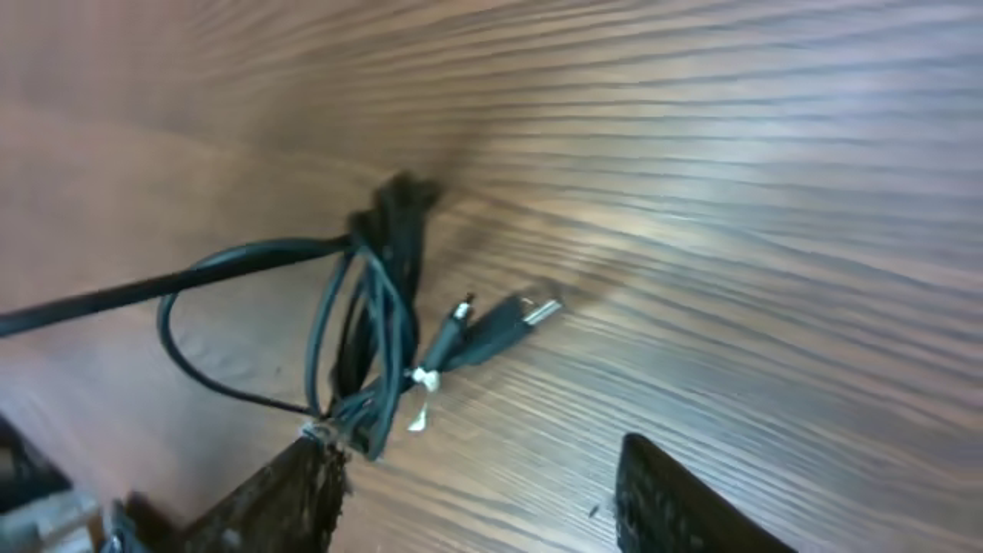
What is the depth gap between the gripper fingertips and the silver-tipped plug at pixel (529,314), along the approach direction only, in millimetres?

145 mm or so.

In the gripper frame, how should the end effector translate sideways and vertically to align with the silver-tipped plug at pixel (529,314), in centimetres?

Shift 2.0 cm right and 4.9 cm down.

